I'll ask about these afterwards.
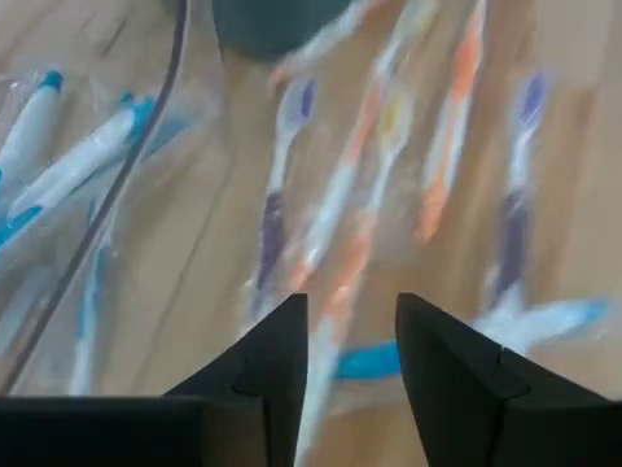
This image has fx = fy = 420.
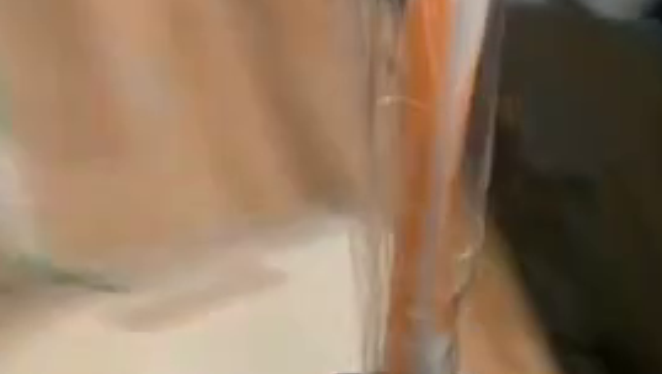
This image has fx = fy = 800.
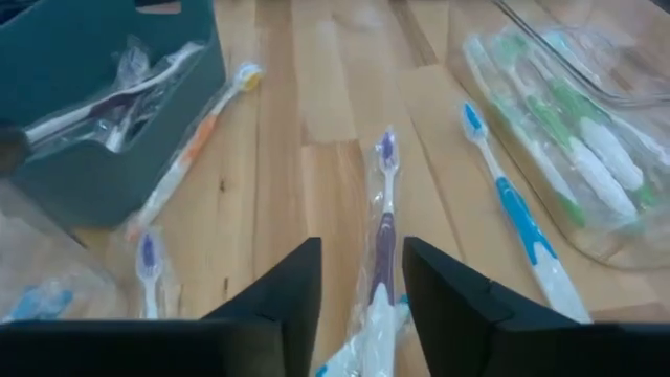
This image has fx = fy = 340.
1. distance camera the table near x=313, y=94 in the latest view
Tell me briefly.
Somewhere near 11.6 in.
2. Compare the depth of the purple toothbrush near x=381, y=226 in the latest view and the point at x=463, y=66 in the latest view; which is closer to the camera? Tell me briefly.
The purple toothbrush near x=381, y=226 in the latest view is the nearer one.
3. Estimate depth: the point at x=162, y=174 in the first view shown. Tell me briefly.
That's 7.8 in.
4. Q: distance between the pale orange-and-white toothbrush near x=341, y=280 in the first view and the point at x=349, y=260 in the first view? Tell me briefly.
Looks like 0.4 in.
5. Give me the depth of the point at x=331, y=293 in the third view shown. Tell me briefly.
7.4 in from the camera.
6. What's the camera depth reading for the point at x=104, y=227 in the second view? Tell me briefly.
12.8 in from the camera.
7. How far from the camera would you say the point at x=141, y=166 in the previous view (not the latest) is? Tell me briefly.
13.5 in.
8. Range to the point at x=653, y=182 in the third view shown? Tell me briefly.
It's 8.0 in away.
